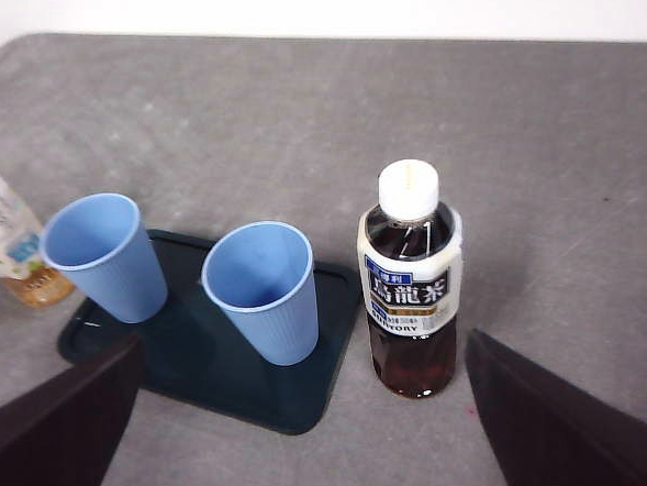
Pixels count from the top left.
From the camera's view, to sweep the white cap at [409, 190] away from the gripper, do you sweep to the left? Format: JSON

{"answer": "no"}

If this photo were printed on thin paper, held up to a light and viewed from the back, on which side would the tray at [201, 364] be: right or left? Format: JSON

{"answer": "right"}

